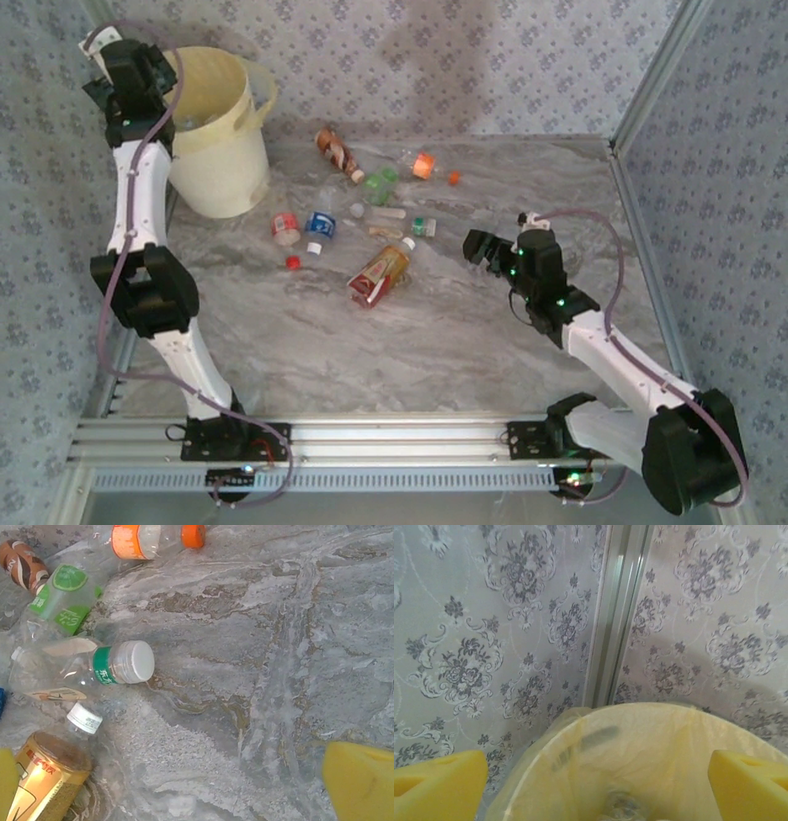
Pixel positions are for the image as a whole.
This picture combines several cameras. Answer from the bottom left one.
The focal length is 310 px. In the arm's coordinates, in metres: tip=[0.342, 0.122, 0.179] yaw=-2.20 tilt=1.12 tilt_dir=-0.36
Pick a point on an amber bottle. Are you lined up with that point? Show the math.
Amber bottle: at (45, 783)
Where the gripper would land if lowered straight down: (287, 813)
Gap right in the picture ≈ -0.176 m
Gap up in the picture ≈ 0.029 m
Picture right, in the arm's axes = (cos(yaw), sin(yaw)) = (cos(-2.20), sin(-2.20)) = (-0.589, -0.808)
Picture up, in the arm's axes = (-sin(yaw), cos(yaw)) = (0.808, -0.589)
Move = gap right × picture right + gap up × picture up = -0.176 × (-0.589, -0.808) + 0.029 × (0.808, -0.589) = (0.127, 0.125) m
Target = tip + move = (0.342, 0.122) + (0.127, 0.125) = (0.469, 0.247) m
Length of the move = √(0.127² + 0.125²) = 0.178 m
Lined up (within 0.02 m)? 0.178 ≥ 0.02, so no
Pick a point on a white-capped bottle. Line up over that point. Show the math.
White-capped bottle: at (113, 662)
Where the gripper would land if lowered straight down: (287, 813)
Gap right in the picture ≈ -0.116 m
Gap up in the picture ≈ 0.127 m
Picture right, in the arm's axes = (cos(yaw), sin(yaw)) = (cos(-2.20), sin(-2.20)) = (-0.589, -0.808)
Picture up, in the arm's axes = (-sin(yaw), cos(yaw)) = (0.808, -0.589)
Move = gap right × picture right + gap up × picture up = -0.116 × (-0.589, -0.808) + 0.127 × (0.808, -0.589) = (0.171, 0.019) m
Target = tip + move = (0.342, 0.122) + (0.171, 0.019) = (0.513, 0.141) m
Length of the move = √(0.171² + 0.019²) = 0.172 m
Lined up already (within 0.02 m)? 0.172 ≥ 0.02, so no
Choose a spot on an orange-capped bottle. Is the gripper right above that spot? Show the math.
Orange-capped bottle: at (141, 533)
Where the gripper would land if lowered straight down: (287, 813)
Gap right in the picture ≈ -0.089 m
Gap up in the picture ≈ 0.297 m
Picture right, in the arm's axes = (cos(yaw), sin(yaw)) = (cos(-2.20), sin(-2.20)) = (-0.589, -0.808)
Picture up, in the arm's axes = (-sin(yaw), cos(yaw)) = (0.808, -0.589)
Move = gap right × picture right + gap up × picture up = -0.089 × (-0.589, -0.808) + 0.297 × (0.808, -0.589) = (0.292, -0.103) m
Target = tip + move = (0.342, 0.122) + (0.292, -0.103) = (0.634, 0.019) m
Length of the move = √(0.292² + (-0.103)²) = 0.310 m
Lined up (within 0.02 m)? 0.310 ≥ 0.02, so no
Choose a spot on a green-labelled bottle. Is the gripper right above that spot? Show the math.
Green-labelled bottle: at (61, 594)
Where the gripper would land if lowered straight down: (287, 813)
Gap right in the picture ≈ -0.202 m
Gap up in the picture ≈ 0.247 m
Picture right, in the arm's axes = (cos(yaw), sin(yaw)) = (cos(-2.20), sin(-2.20)) = (-0.589, -0.808)
Picture up, in the arm's axes = (-sin(yaw), cos(yaw)) = (0.808, -0.589)
Move = gap right × picture right + gap up × picture up = -0.202 × (-0.589, -0.808) + 0.247 × (0.808, -0.589) = (0.319, 0.018) m
Target = tip + move = (0.342, 0.122) + (0.319, 0.018) = (0.661, 0.140) m
Length of the move = √(0.319² + 0.018²) = 0.320 m
Lined up (within 0.02 m)? 0.320 ≥ 0.02, so no
